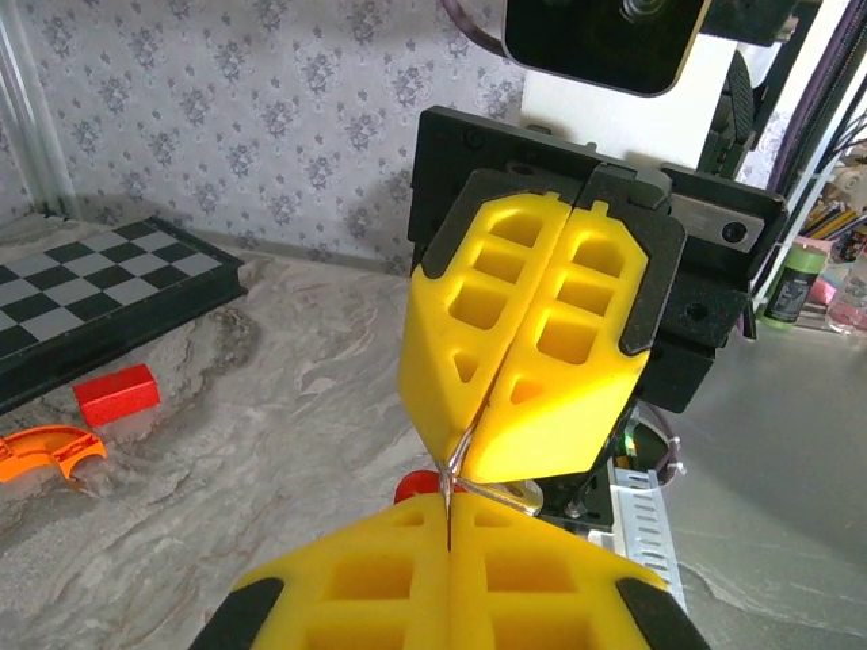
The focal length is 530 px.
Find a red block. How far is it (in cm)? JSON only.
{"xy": [110, 398], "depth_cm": 45.5}
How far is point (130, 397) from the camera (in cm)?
46.6
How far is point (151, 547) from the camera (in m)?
0.38
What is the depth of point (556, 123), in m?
0.15
